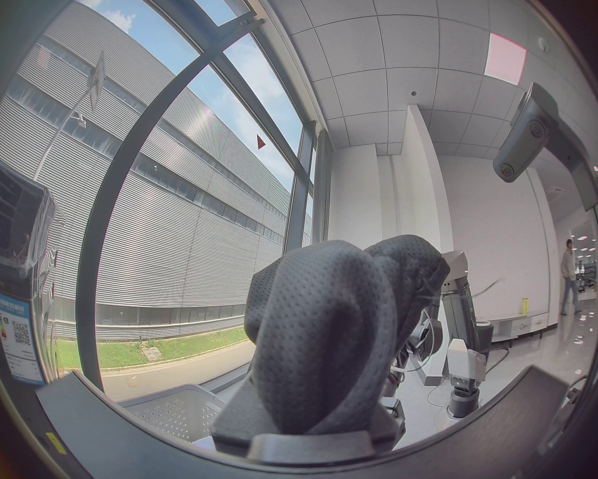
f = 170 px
(1) Estimate the distance between the camera and the spot at pixel <372, 140>. Give it in inches. Number only.
Solution: 85.3
(2) Depth of the spot at pixel <245, 221> from the viewer (inches)? Number only.
Solution: 42.1
(3) Of the spot at pixel <195, 300> and the spot at pixel <335, 139>, which one is farther from the camera?
Solution: spot at pixel <335, 139>
(4) Please tell me the depth of the spot at pixel <212, 383> as seen from the camera. Give it in inches. Number only.
Solution: 26.0
(5) Find the distance between the spot at pixel <212, 383> and the spot at pixel <247, 226>. Give it in inches. Number only.
Solution: 38.2
(6) Check which of the spot at pixel <247, 226> and the spot at pixel <277, 181> is farther from the camera.
Solution: spot at pixel <277, 181>
